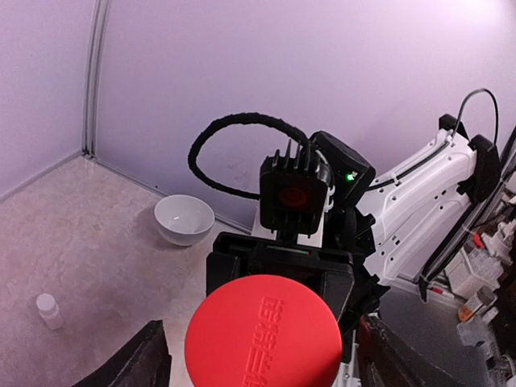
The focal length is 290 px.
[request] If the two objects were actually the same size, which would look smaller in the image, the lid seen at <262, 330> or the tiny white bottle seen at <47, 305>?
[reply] the tiny white bottle
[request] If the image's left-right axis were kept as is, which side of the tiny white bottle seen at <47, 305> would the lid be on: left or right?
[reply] right
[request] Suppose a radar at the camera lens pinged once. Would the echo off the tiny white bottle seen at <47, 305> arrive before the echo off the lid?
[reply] no
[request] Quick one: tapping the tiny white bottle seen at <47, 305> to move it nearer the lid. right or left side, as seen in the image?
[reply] left
